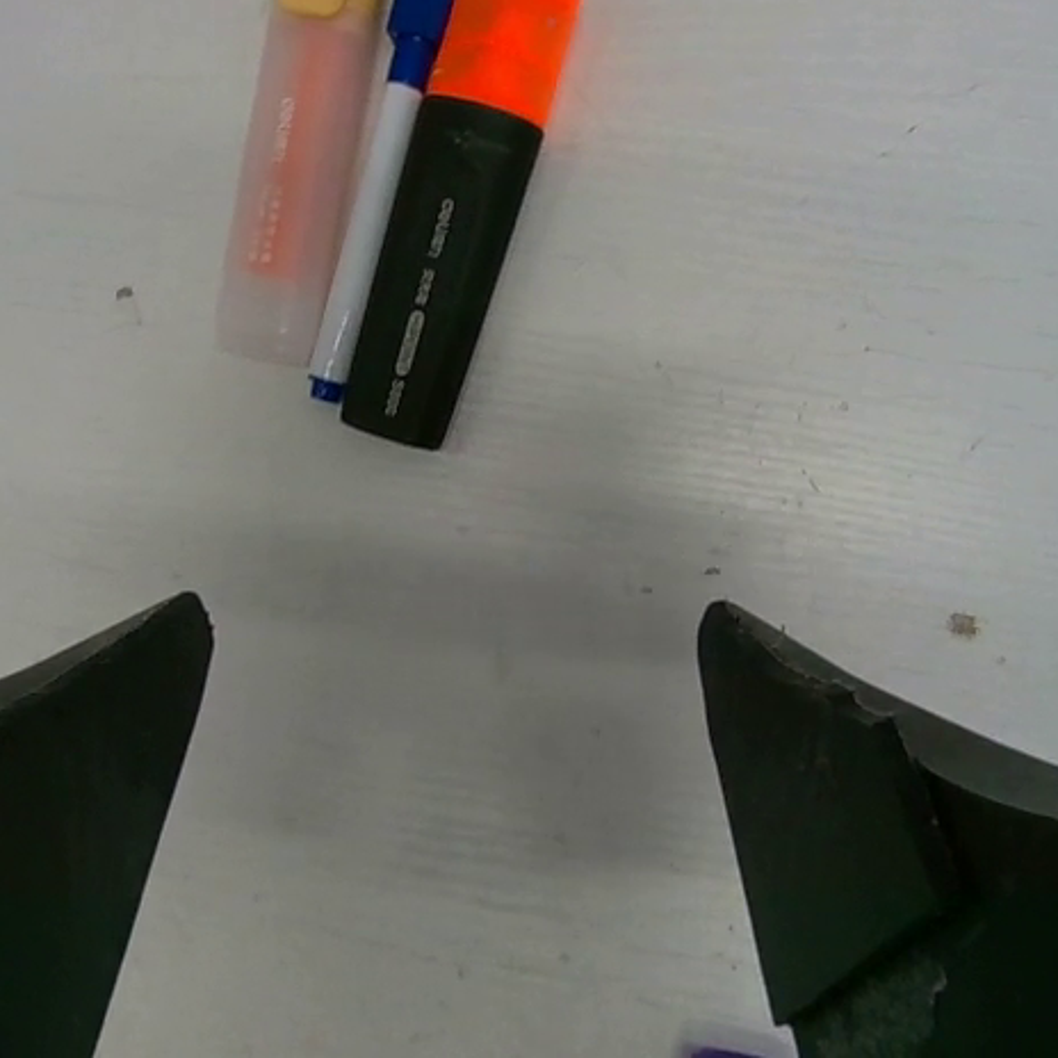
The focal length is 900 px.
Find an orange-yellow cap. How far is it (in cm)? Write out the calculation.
Location: (505, 44)
Endpoints: (451, 17), (567, 52)
Span in pixels = √((567 − 451)² + (52 − 17)²) = 121 px
True span ≈ 2.6 cm
Depth = focal length × true span / span in pixels = 900 × 2.6 / 121 = 19.3 cm
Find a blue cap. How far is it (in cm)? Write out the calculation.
Location: (420, 14)
Endpoints: (391, 14), (446, 29)
Span in pixels = √((446 − 391)² + (29 − 14)²) = 57 px
True span ≈ 1.3 cm
Depth = focal length × true span / span in pixels = 900 × 1.3 / 57 = 20.5 cm
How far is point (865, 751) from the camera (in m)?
0.087
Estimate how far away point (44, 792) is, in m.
0.096
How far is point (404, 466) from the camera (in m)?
0.208
